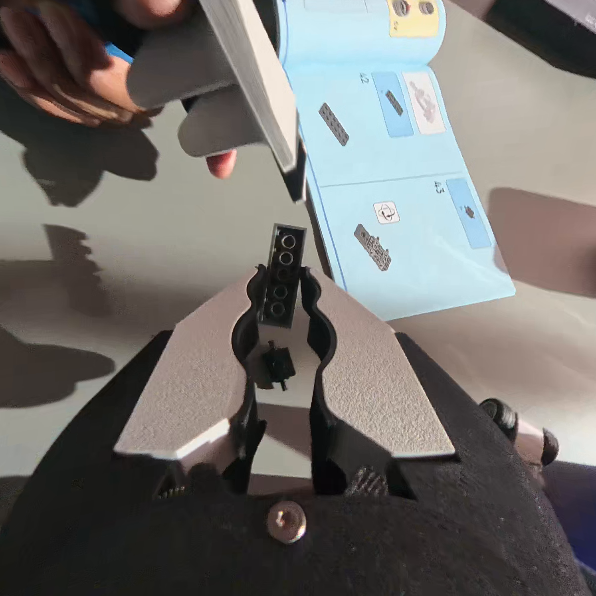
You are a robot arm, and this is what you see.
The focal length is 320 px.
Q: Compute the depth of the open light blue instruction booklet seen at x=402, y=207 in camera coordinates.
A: Approx. 226 mm
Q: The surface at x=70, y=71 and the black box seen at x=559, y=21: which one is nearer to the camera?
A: The surface at x=70, y=71
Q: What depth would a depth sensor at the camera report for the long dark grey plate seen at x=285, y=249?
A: Approx. 153 mm
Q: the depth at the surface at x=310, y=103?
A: Approx. 231 mm
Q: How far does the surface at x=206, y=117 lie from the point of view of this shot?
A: Approx. 167 mm
